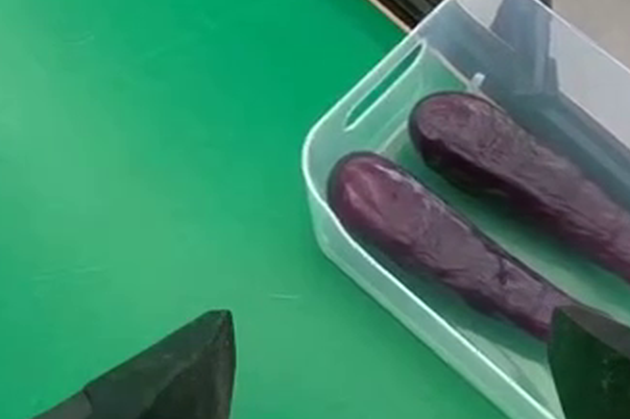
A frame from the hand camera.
Q1. Is the gripper's aim off the dark purple eggplant at [475, 147] by no more than 30 millimeters?
A1. no

Q2. how much further does the gripper need to advance to be level with the dark purple eggplant at [475, 147]
I need it in mm. Tell me briefly.
A2. 199 millimeters or so.

